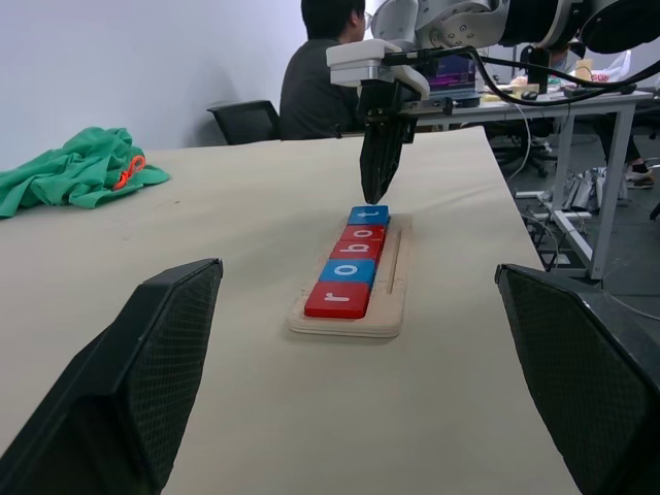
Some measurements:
Estimate the red block seen at (333,299)'s real width, not how big it looks in the image. Use m. Reply in plain English.
=> The physical width of the red block seen at (333,299) comes out to 0.032 metres.
Which is at a greater distance from the camera, the blue block seen at (340,270) or the wooden tray? Reply in plain English.
=> Of the two, the blue block seen at (340,270) and the wooden tray, the farther is the blue block.
